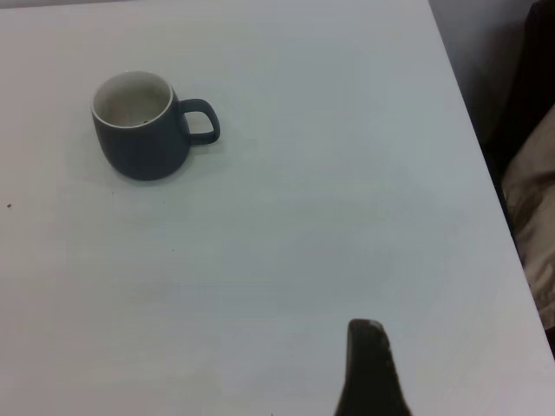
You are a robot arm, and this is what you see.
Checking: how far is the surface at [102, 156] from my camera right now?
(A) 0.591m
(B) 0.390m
A
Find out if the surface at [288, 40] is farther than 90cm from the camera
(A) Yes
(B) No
B
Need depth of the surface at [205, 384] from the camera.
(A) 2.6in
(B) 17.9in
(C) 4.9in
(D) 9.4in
B
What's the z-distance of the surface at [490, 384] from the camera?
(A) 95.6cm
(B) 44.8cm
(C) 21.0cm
B
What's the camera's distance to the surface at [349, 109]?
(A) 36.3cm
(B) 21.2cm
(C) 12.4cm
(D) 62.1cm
D
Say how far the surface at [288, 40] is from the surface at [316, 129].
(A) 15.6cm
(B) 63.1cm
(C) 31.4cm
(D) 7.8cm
A
